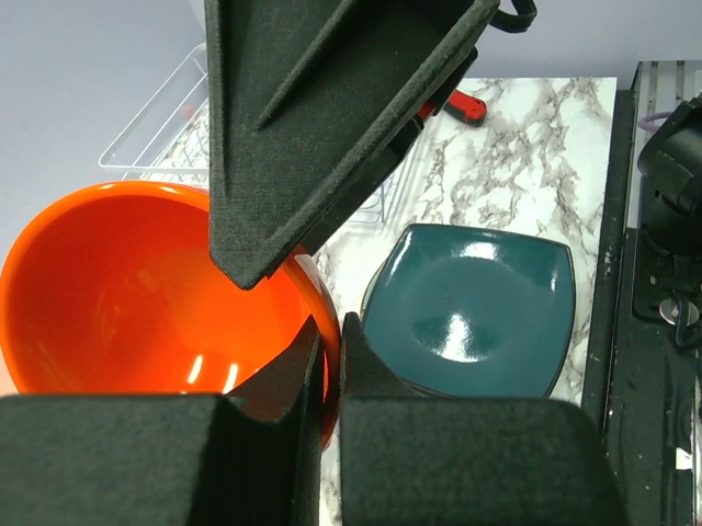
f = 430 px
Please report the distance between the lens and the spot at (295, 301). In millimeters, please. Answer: 162 millimeters, roughly.
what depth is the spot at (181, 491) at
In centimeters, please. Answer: Close to 3.1 centimeters.
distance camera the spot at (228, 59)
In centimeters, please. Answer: About 9.4 centimeters from the camera.
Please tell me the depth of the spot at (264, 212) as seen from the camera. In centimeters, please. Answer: About 9.7 centimeters from the camera.
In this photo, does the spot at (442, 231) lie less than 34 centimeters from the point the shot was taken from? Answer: No.
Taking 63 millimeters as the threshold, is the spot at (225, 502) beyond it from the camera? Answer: No.
